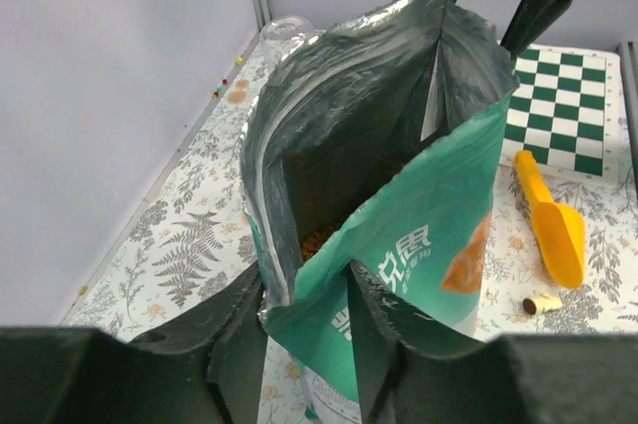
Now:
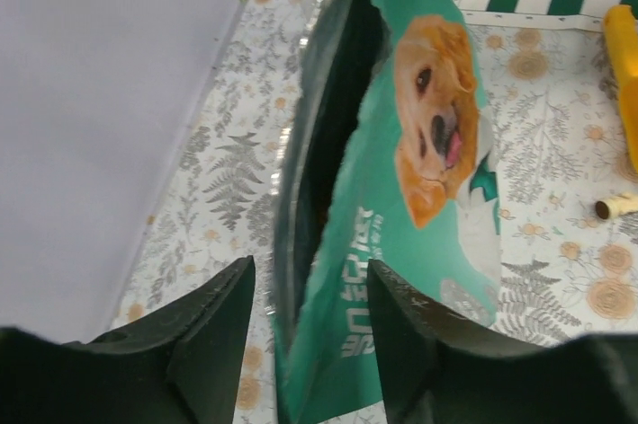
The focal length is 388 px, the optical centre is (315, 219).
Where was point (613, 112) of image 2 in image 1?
[528, 228]
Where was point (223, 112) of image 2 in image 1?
[184, 190]
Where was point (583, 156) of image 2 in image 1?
[509, 261]
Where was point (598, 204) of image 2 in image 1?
[526, 301]
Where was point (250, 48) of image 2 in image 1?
[218, 137]
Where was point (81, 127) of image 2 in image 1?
[39, 180]
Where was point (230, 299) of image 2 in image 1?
on the gripper
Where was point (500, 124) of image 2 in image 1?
hidden
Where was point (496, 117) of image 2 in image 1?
hidden
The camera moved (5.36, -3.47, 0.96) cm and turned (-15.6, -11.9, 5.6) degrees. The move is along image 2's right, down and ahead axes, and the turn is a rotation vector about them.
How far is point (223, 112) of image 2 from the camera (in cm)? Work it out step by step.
Same point in image 1: (184, 190)
Lens distortion: small
Corrected for the turn = (184, 190) rotated by (15.6, 11.9, -5.6) degrees = (257, 92)
Parallax in x = 257 - 223 = 34 px
Pixels from centre = 257 - 315 = -58 px
Depth = (focal length × move right - pixels from centre × move ahead) / parallax = (388 × 5.36 - (-58) × 0.96) / 34 = (2079.68 - (-55.68)) / 34 = 2135.36 / 34 = 62.8 cm
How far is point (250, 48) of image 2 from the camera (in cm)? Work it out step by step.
Same point in image 1: (218, 137)
Lens distortion: small
Corrected for the turn = (218, 137) rotated by (15.6, 11.9, -5.6) degrees = (282, 29)
Parallax in x = 282 - 250 = 32 px
Pixels from centre = 282 - 315 = -33 px
Depth = (focal length × move right - pixels from centre × move ahead) / parallax = (388 × 5.36 - (-33) × 0.96) / 32 = (2079.68 - (-31.68)) / 32 = 2111.36 / 32 = 66.0 cm
